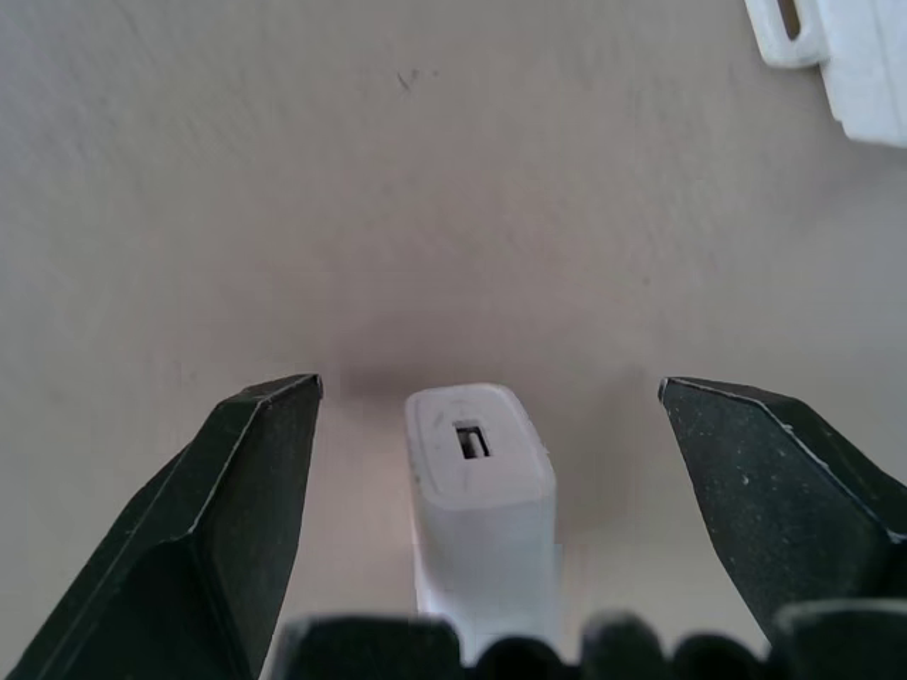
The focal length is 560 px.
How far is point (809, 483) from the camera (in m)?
0.066
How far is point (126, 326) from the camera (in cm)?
10.4
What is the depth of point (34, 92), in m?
0.087
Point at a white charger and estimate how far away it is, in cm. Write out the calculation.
Position in the image: (479, 466)
Opposite edges: (415, 526), (555, 518)
Size in pixels = √((555 − 415)² + (526 − 518)²) = 140 px
Real size ≈ 2.2 cm
Depth = focal length × real size / size in pixels = 560 × 2.2 / 140 = 8.8 cm
